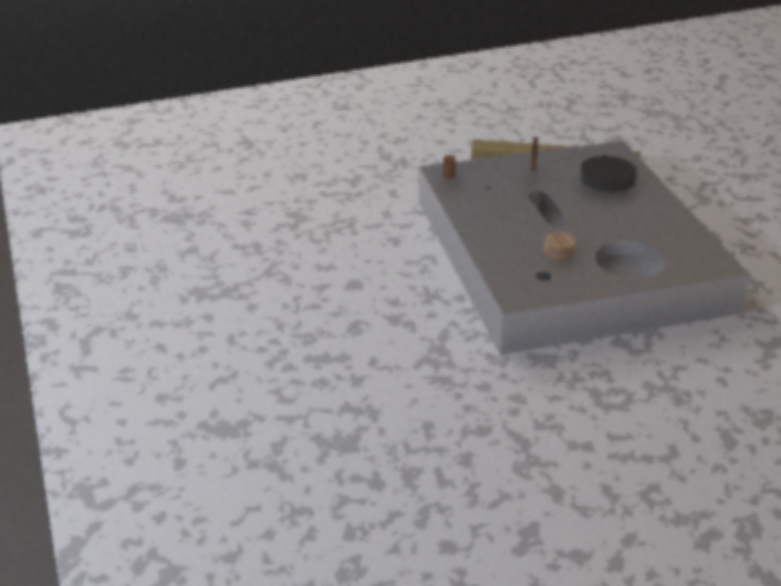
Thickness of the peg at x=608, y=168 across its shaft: 4 cm
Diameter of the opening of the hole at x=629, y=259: 4 cm
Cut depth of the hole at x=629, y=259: 1 cm
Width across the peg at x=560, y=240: 2 cm
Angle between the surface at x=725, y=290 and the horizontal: 90°
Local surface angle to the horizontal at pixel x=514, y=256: 0°
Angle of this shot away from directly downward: 55°
